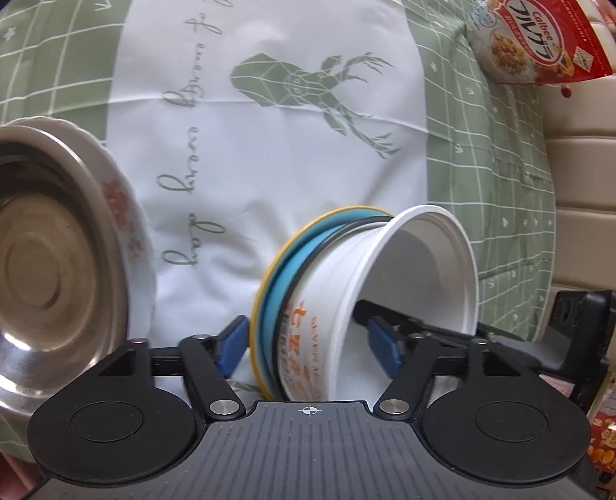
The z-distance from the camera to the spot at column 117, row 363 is 7.3 centimeters.
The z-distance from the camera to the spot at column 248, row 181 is 19.8 centimeters.
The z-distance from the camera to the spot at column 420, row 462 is 4.2 centimeters.
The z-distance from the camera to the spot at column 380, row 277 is 17.4 centimeters.
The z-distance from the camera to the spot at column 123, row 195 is 13.4 centimeters.
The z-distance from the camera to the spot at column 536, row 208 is 47.0 centimeters.
